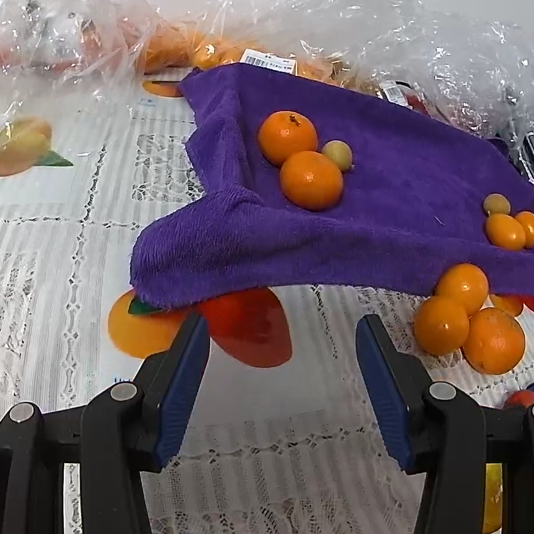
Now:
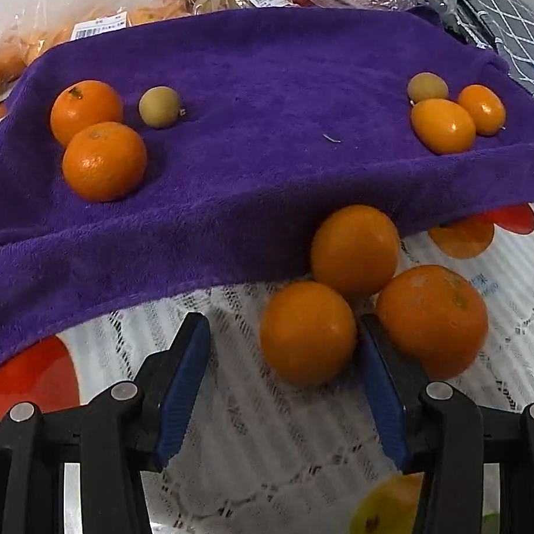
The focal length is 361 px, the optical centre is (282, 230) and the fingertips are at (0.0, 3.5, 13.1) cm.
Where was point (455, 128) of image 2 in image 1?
[514, 237]
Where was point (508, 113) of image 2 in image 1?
out of view
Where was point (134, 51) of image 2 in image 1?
[302, 99]
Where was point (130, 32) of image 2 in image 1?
[302, 82]
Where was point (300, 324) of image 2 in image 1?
[447, 317]
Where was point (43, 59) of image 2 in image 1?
[234, 71]
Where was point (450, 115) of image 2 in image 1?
[512, 227]
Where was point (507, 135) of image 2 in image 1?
out of view
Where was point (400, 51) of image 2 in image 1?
[478, 171]
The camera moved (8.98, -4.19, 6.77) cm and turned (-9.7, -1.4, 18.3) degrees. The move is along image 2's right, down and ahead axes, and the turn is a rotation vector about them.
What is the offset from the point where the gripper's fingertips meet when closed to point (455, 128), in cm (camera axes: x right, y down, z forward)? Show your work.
Match in image 1: (514, 237)
Lens distortion: too large to triangulate
Depth by eye ~ 17.3 cm
Right of the camera ~ 9.3 cm
Down from the camera ~ -5.5 cm
From the fingertips = (right, down, depth) - fingertips = (9.3, -5.5, 17.3) - (0.0, 3.5, 13.1) = (9.3, -9.0, 4.2) cm
Between the fingers? no
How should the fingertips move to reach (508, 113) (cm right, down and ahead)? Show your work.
Match in image 1: out of view, so can't triangulate
Depth by eye ~ 21.1 cm
Right of the camera ~ 16.1 cm
Down from the camera ~ -8.4 cm
From the fingertips = (right, down, depth) - fingertips = (16.1, -8.4, 21.1) - (0.0, 3.5, 13.1) = (16.1, -11.9, 8.0) cm
Between the fingers? no
